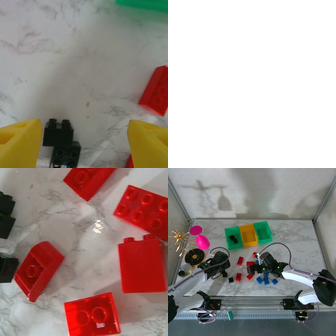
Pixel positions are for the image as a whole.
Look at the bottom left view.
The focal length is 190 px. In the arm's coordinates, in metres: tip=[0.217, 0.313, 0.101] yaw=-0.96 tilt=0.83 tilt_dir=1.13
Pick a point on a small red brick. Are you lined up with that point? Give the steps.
Small red brick: at (92, 315)
Where the gripper would land if lowered vertically: (134, 298)
Offset right in the image ≈ -0.031 m
Offset up in the image ≈ -0.013 m
Image right, in the arm's axes = (cos(yaw), sin(yaw)) = (cos(-0.96), sin(-0.96)) = (0.574, -0.819)
Image up, in the arm's axes = (-sin(yaw), cos(yaw)) = (0.819, 0.574)
Move = offset right · image right + offset up · image up = -0.031 · (0.574, -0.819) + (-0.013) · (0.819, 0.574) = (-0.028, 0.018) m
Target = tip + move = (0.217, 0.313) + (-0.028, 0.018) = (0.189, 0.331) m
Distance to move = √((-0.028)² + 0.018²) = 0.033 m
Lined up (within 0.02 m)? 0.033 ≥ 0.02, so no
